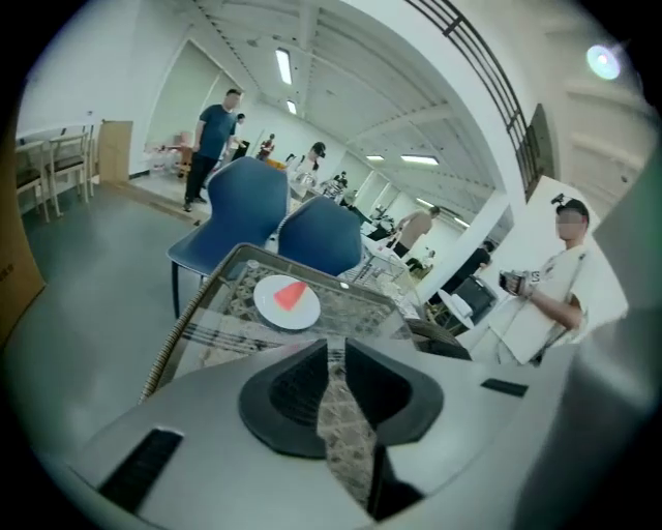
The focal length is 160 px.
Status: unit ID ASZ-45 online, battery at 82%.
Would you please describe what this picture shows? A wide-angle view from a gripper shows a plate with a red piece of food on a glass-topped table, with blue chairs behind it and several people in a large white room.
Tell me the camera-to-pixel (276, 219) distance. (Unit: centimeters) Estimated at 77 cm.
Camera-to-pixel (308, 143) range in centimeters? I'd estimate 481 cm.
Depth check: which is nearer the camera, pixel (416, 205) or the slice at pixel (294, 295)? The slice at pixel (294, 295), by the look of it.
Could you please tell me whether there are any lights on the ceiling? Yes, there are.
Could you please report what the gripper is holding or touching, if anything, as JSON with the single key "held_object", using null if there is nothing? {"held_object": null}
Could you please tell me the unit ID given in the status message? ASZ-45
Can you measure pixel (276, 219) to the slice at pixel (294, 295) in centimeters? Estimated: 57 cm.
